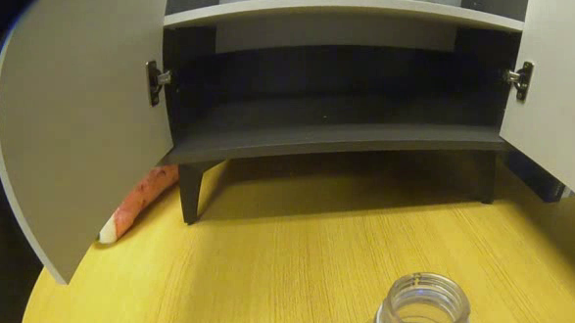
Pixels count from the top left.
In this image, the depth of point (566, 297) is roughly 208 mm.
From the lens, point (282, 229) is about 431 mm away.
Point (495, 69) has a depth from the camera of 390 mm.
Between point (175, 265) and point (574, 141), the one that lies farther from the camera is point (175, 265).
The camera depth at point (264, 77) is 651 mm.
From the lens, point (332, 50) is about 612 mm away.
